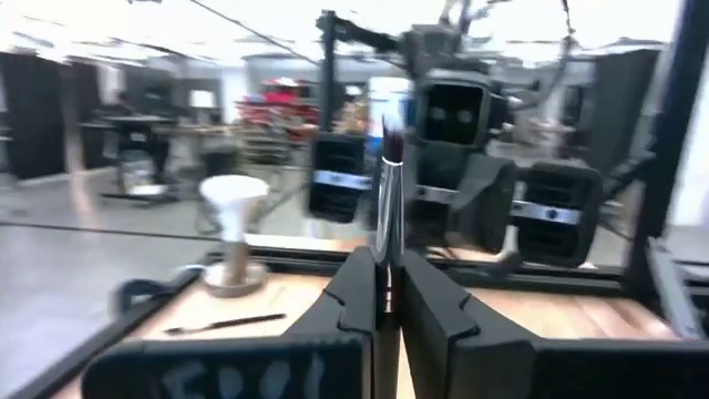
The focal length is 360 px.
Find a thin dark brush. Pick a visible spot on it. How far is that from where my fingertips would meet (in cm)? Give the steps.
Where the fingertips would meet: at (391, 265), depth ~ 11.0 cm
Thin dark brush: at (392, 140), depth ~ 10.3 cm
Forward = object depth - fingertip depth = 10.3 - 11.0 = -0.7 cm
Right of the fingertips ~ 0.0 cm
Down from the fingertips ~ -3.7 cm
Total distance = sqrt(forward**2 + right**2 + down**2) = sqrt((-0.7)**2 + 0.0**2 + (-3.7)**2) = 3.8 cm
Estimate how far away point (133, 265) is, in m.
2.50
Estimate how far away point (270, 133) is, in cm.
483.3
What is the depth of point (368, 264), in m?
0.09
